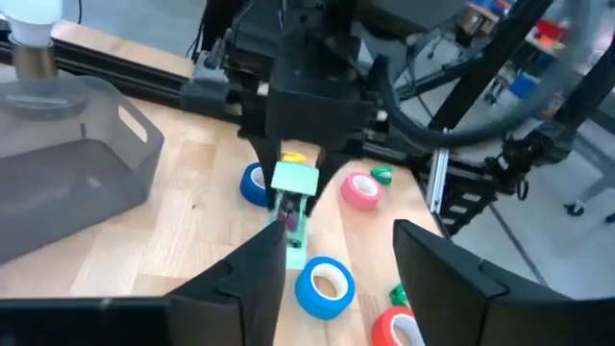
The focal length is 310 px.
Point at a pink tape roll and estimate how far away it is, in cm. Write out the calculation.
Pixel: (361, 190)
Edges: (344, 180), (379, 202)
Apparent span = √((379 − 344)² + (202 − 180)²) = 41 px
True span ≈ 6.3 cm
Depth = focal length × true span / apparent span = 310 × 6.3 / 41 = 47.6 cm
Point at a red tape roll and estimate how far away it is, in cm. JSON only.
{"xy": [398, 316], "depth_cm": 33.5}
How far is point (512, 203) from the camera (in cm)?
254.3
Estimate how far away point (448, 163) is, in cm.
66.6
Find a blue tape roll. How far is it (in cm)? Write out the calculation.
Pixel: (323, 307)
Edges: (300, 272), (348, 304)
Apparent span = √((348 − 300)² + (304 − 272)²) = 58 px
True span ≈ 6.0 cm
Depth = focal length × true span / apparent span = 310 × 6.0 / 58 = 32.1 cm
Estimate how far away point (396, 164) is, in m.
0.617
